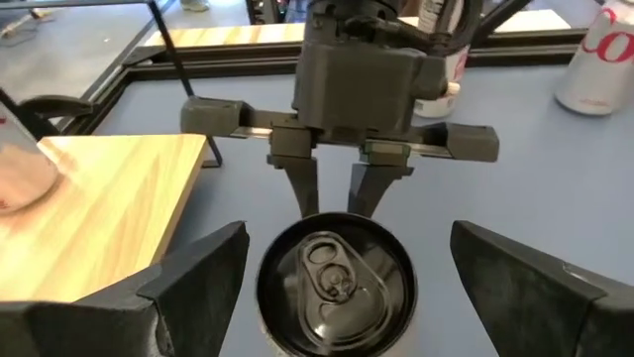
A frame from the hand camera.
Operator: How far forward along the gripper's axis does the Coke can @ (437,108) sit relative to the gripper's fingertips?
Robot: about 11.9in
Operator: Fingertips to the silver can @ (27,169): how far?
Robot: about 12.3in
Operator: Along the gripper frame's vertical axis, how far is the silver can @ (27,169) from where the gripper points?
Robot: down by 1.1in
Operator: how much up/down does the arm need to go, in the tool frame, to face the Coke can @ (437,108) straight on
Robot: up by 0.2in
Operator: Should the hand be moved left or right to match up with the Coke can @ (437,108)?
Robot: right
